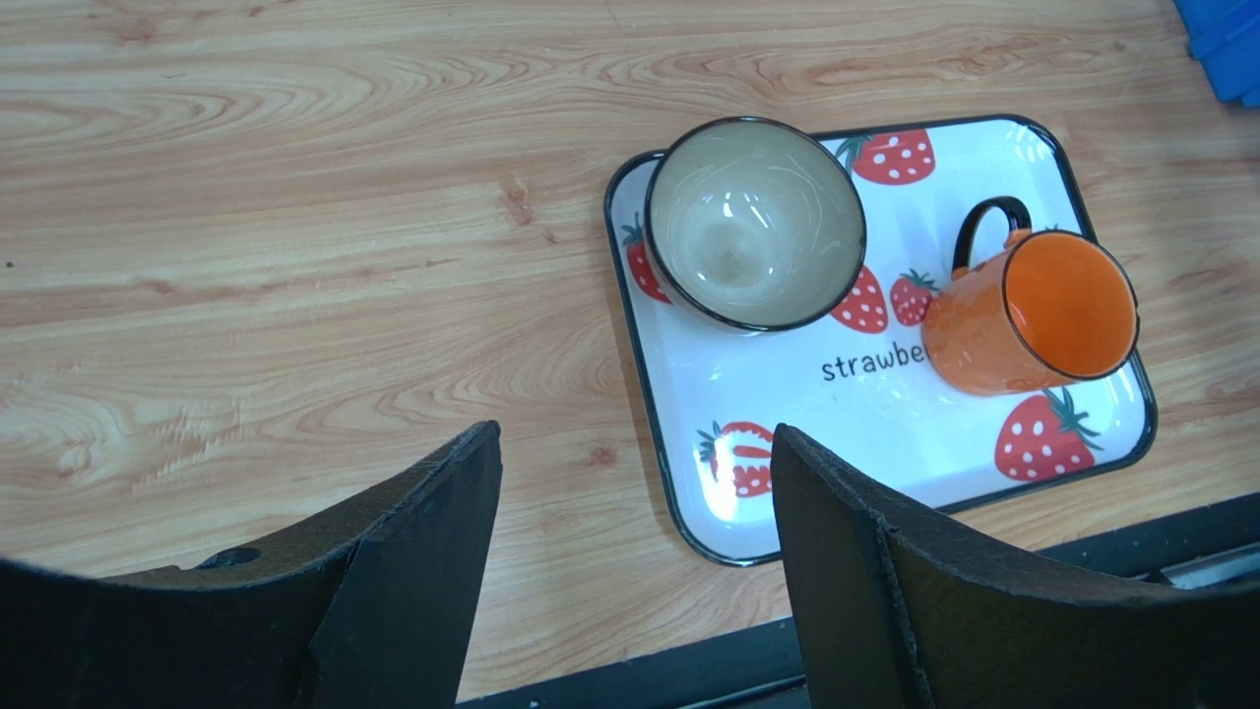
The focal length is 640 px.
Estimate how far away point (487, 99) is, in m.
0.423
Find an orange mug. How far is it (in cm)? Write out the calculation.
Location: (1008, 331)
Edge pixels: (1004, 393), (1070, 233)
Size in the image = sqrt((1070 - 1004)^2 + (393 - 233)^2) = 173 px
Real size ≈ 10.2 cm
Depth = focal length * real size / size in the image = 640 * 10.2 / 173 = 37.7 cm
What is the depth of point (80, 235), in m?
0.361
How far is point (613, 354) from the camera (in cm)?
40.0
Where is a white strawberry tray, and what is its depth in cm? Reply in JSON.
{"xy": [838, 377], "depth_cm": 41.9}
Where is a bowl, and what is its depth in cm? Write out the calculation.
Location: (754, 220)
Edge pixels: (645, 224), (864, 224)
Size in the image = 864 - 645 = 219 px
Real size ≈ 13.0 cm
Depth = focal length * real size / size in the image = 640 * 13.0 / 219 = 38.0 cm
